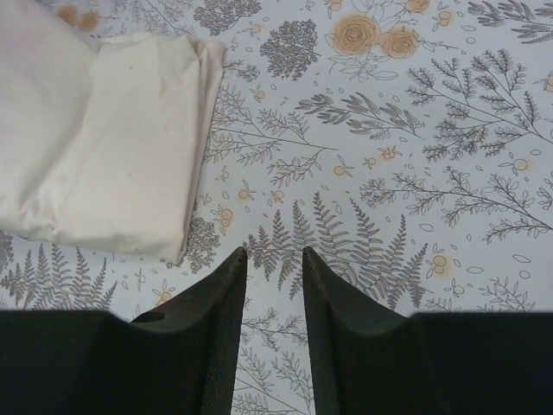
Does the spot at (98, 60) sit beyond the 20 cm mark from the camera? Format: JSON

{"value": true}

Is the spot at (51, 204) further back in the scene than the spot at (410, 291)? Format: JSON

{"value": true}

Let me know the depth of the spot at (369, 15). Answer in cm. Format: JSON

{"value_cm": 30.4}

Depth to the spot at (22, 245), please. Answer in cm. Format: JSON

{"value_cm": 37.4}

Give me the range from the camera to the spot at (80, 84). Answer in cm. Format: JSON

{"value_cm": 32.7}

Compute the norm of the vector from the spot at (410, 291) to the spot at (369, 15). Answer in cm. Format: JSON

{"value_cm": 24.4}

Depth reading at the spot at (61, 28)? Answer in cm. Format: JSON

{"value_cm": 32.2}

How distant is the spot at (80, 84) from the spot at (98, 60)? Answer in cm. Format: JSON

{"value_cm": 3.2}

